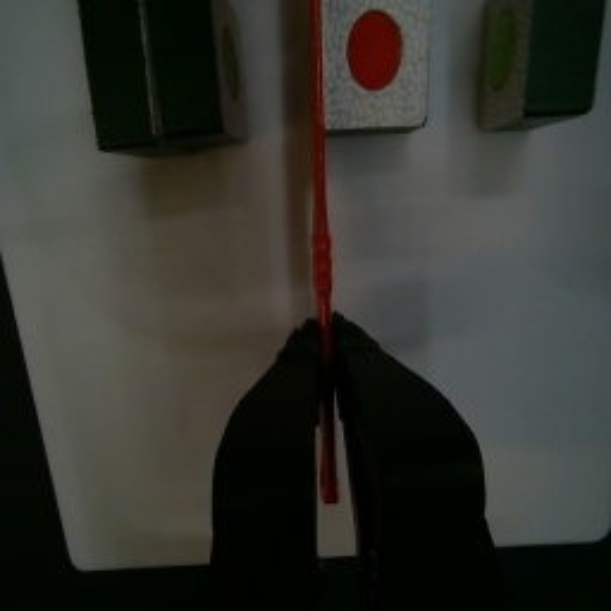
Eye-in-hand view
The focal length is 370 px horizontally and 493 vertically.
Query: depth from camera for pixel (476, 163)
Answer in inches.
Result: About 5.8 in.
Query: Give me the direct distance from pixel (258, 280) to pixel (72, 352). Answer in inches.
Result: Somewhere around 3.7 in.
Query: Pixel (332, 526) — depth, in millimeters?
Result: Somewhere near 184 mm.
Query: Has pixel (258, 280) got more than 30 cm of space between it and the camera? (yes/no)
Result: No
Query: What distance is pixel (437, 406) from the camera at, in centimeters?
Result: I'd say 8.2 cm.
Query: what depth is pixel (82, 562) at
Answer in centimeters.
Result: Roughly 20.0 cm from the viewpoint.
